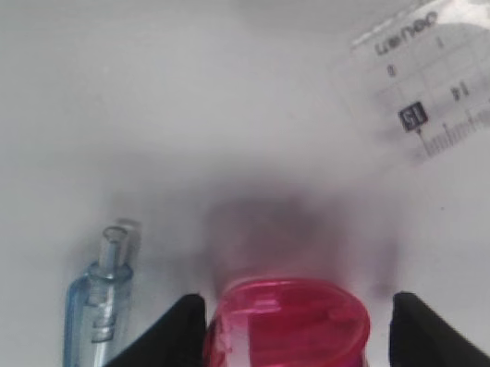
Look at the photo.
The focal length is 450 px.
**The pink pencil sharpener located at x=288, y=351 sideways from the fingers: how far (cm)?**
left: 0.3 cm

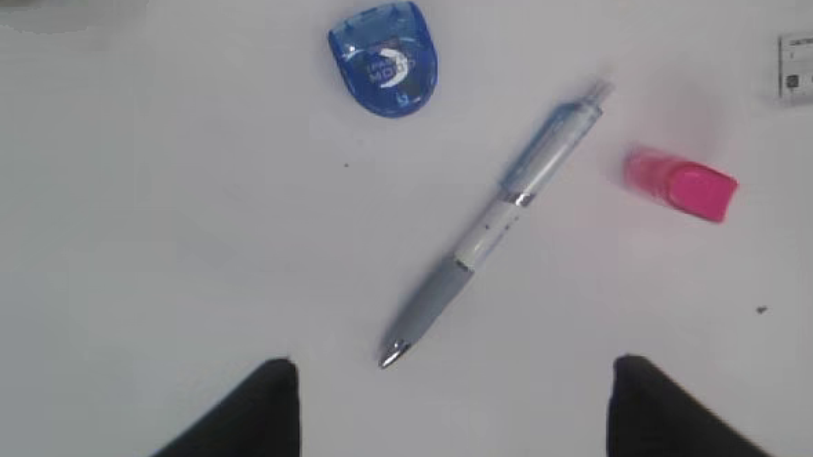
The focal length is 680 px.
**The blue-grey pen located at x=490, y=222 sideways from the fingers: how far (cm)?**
right: 1.6 cm

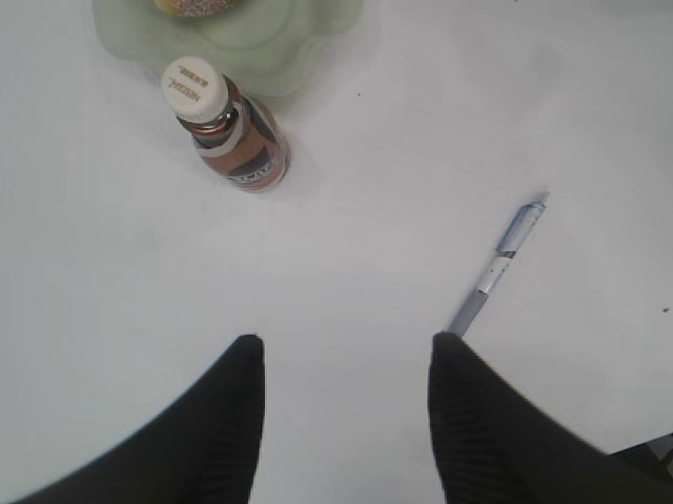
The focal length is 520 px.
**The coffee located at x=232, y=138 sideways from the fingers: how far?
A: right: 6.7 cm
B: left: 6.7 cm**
B

